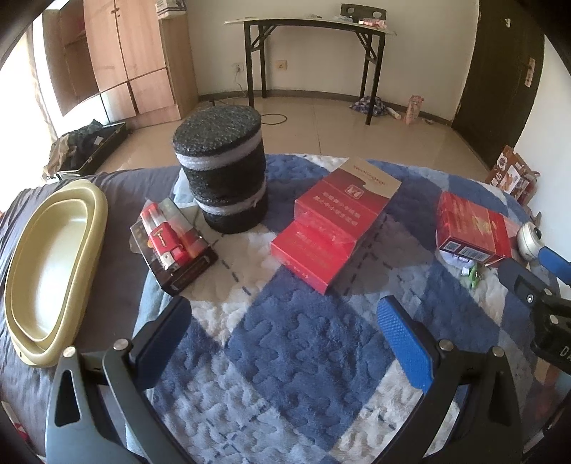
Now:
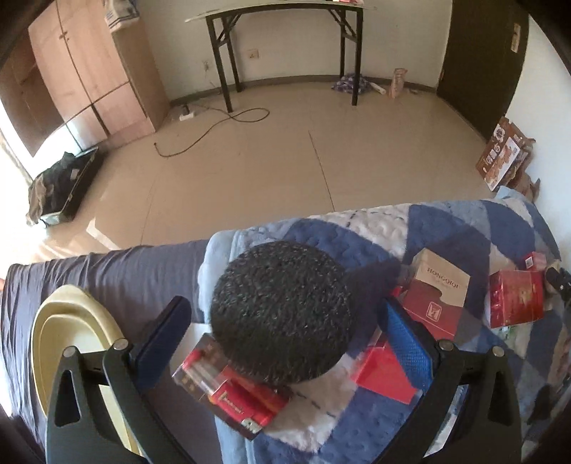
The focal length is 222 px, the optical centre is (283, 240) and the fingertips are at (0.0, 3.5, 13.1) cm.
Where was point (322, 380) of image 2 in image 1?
[247, 252]
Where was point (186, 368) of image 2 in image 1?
[143, 216]
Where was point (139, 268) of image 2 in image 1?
[138, 174]
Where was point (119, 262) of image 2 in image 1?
[123, 173]
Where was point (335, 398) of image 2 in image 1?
[255, 274]
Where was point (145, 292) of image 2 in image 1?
[137, 187]
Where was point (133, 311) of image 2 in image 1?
[123, 199]
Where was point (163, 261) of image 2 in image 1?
[157, 171]
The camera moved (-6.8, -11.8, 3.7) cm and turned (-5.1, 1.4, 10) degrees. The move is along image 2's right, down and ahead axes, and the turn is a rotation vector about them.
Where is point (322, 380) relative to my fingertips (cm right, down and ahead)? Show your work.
Same point in image 1: (247, 252)
Lens distortion: too large to triangulate
Depth ≈ 15.8 cm
Right of the camera ≈ 3.3 cm
Down from the camera ≈ 11.9 cm
Offset = (right, down, depth) - fingertips = (3.3, 11.9, 15.8) - (0.0, 3.5, 13.1) = (3.3, 8.4, 2.7) cm
If I closed now, would that point be between the fingertips? no
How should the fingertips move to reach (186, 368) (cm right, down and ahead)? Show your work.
Same point in image 1: (143, 216)
Lens distortion: too large to triangulate
Depth ≈ 14.4 cm
Right of the camera ≈ -7.8 cm
Down from the camera ≈ 10.3 cm
Offset = (right, down, depth) - fingertips = (-7.8, 10.3, 14.4) - (0.0, 3.5, 13.1) = (-7.8, 6.8, 1.3) cm
If I closed now, would that point be between the fingertips? no
